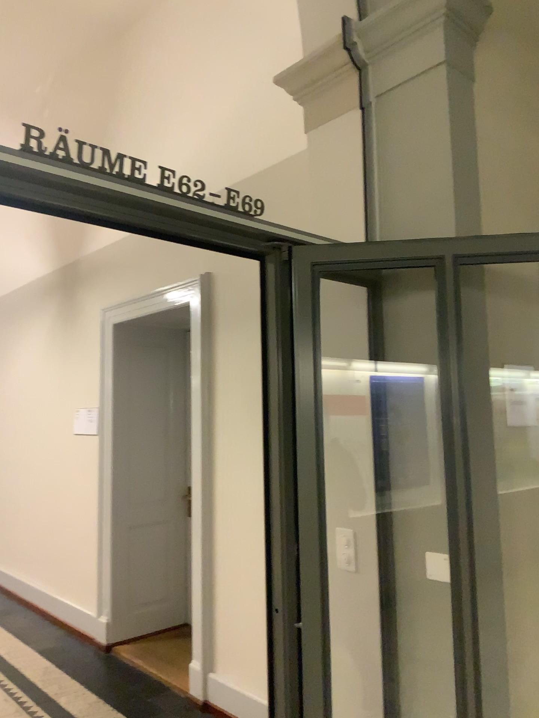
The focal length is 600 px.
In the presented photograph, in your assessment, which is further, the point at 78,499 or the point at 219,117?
the point at 78,499

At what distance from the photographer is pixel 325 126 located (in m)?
2.30

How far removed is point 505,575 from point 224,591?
186 centimetres

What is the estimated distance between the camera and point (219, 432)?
3455mm

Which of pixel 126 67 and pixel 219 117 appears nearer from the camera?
pixel 219 117

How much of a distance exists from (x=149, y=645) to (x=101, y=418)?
5.46ft

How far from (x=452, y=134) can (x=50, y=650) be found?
4184mm

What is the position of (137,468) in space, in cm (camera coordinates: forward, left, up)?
(453, 99, -89)

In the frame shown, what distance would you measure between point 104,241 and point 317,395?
3649mm

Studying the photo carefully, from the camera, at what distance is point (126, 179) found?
142cm

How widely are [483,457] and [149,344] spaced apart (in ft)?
10.6

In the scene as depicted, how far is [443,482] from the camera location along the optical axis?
1673 millimetres

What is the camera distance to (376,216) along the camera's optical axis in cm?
212

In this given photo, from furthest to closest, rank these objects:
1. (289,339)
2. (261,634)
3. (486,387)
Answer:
(261,634) > (486,387) > (289,339)

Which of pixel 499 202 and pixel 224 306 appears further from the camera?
pixel 224 306

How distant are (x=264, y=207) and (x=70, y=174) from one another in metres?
2.00

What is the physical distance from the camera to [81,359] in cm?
470

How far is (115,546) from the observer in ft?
14.3

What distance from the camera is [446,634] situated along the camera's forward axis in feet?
5.29

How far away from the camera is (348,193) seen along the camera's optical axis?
2.18 metres

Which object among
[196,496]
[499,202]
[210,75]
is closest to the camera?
[499,202]

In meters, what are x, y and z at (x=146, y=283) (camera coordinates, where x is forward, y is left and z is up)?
(4.20, 0.86, 0.48)

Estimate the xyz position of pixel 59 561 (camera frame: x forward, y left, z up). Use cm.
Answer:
(478, 168, -168)
